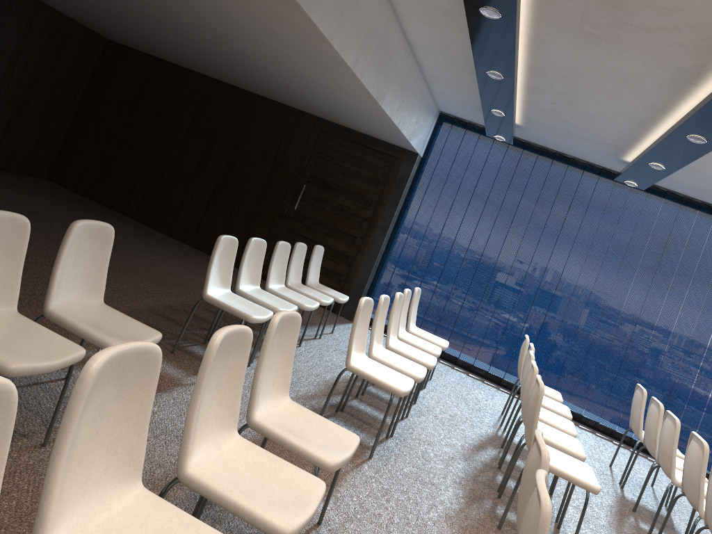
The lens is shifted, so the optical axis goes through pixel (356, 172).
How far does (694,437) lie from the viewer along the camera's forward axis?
170 inches

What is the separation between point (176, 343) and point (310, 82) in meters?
2.91

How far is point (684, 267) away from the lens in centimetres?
756

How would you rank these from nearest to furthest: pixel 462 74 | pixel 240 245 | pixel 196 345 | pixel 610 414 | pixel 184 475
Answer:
pixel 184 475
pixel 196 345
pixel 462 74
pixel 610 414
pixel 240 245

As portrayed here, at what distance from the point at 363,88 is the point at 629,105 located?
7.51 feet

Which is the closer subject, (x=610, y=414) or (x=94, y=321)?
(x=94, y=321)

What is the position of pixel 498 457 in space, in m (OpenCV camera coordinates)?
(1.17, 2.34, 5.01)

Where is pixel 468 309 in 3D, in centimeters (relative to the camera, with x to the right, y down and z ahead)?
(151, 182, 812)

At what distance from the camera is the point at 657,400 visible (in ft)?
17.4

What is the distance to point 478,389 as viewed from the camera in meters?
7.25

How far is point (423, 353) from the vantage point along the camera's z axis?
18.1 ft

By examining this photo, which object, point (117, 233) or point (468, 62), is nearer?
point (468, 62)

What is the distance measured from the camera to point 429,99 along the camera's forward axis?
7.76 metres

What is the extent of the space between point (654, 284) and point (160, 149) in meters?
7.15

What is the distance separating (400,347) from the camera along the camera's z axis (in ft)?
18.0

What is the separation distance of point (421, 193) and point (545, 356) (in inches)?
104

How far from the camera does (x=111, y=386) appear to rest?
166cm

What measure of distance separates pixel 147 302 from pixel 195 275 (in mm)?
1845

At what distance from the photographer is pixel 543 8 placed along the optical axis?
4031mm

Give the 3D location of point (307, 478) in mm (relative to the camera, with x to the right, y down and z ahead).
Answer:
(-180, 1142, 2276)

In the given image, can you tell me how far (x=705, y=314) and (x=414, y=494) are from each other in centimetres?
542

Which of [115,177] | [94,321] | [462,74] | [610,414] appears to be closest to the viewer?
[94,321]

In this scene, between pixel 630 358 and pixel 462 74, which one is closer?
pixel 462 74
